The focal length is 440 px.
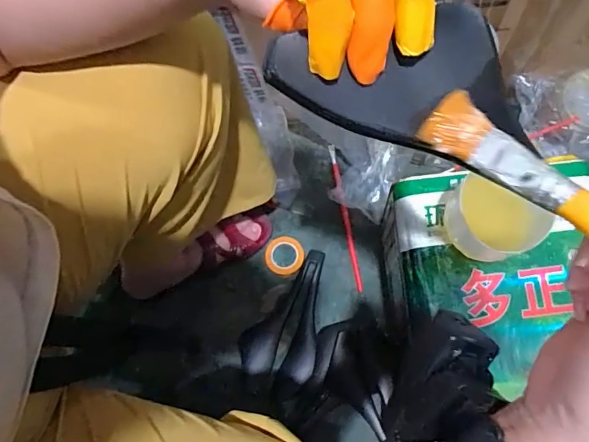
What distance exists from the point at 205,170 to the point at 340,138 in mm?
339

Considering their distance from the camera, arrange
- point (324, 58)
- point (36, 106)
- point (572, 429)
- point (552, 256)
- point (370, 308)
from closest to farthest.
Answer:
point (572, 429) < point (324, 58) < point (36, 106) < point (552, 256) < point (370, 308)

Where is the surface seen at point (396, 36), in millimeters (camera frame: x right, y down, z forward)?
(44, -78, 189)

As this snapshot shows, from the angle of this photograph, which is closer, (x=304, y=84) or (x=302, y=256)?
(x=304, y=84)

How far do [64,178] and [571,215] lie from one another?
36.0 centimetres

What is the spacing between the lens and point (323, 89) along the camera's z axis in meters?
0.194

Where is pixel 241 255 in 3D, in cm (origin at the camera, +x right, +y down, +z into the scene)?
(-7.9, 5.5, 70.5)

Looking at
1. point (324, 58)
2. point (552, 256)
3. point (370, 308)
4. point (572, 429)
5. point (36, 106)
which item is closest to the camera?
point (572, 429)

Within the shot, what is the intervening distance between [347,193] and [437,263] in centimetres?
28.8

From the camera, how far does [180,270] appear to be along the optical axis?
0.695 metres

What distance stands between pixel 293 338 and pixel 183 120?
1.394 feet

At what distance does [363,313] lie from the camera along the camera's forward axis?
2.257 feet

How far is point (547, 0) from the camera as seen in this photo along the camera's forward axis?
0.533m

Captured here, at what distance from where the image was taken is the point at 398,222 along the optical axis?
49.7 cm

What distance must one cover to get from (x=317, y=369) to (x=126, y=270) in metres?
0.316

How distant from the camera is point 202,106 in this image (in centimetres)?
37.9

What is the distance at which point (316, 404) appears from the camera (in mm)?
660

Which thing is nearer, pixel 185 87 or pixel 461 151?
pixel 461 151

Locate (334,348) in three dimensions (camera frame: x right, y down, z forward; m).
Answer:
(0.065, 0.199, 0.677)

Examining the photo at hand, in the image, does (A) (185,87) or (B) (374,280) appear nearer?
(A) (185,87)

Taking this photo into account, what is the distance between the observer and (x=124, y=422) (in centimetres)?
37.6

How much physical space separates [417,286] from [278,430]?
0.209m

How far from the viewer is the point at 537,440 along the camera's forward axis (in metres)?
0.158
